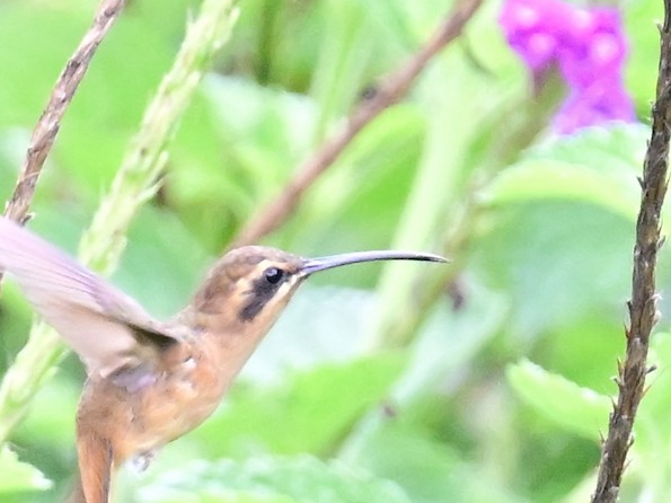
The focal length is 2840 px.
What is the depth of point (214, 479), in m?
0.437
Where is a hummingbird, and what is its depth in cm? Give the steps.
Position in the image: (150, 350)
Opposite edges: (77, 420), (426, 253)
Size in pixels = √((426 - 77)² + (420 - 253)²) = 387 px
Real size ≈ 6.0 cm
Distance from the camera = focal length × real size / size in pixels = 2840 × 6.0 / 387 = 44.0 cm
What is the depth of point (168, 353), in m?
0.439
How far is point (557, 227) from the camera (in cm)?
59.5
